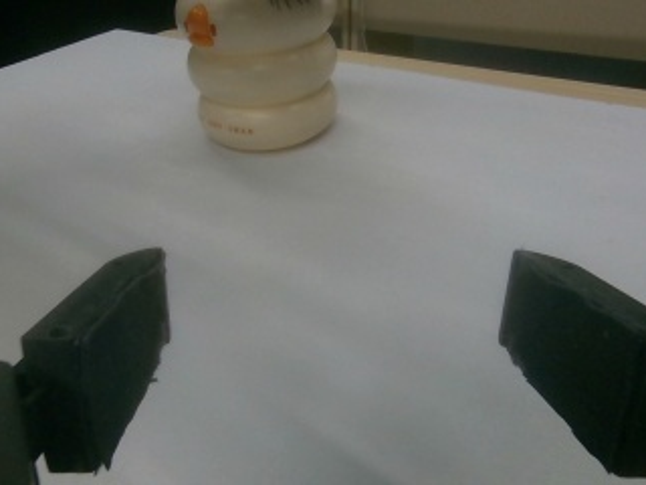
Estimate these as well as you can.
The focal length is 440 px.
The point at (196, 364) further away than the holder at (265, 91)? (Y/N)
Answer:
N.
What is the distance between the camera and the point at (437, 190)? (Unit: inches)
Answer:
10.5 in.
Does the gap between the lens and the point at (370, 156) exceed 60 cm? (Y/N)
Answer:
N.
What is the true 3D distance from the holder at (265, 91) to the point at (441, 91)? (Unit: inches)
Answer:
6.7 in.
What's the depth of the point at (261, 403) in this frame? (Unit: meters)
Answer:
0.163 m.
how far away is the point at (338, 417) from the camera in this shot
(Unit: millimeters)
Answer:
159 mm.
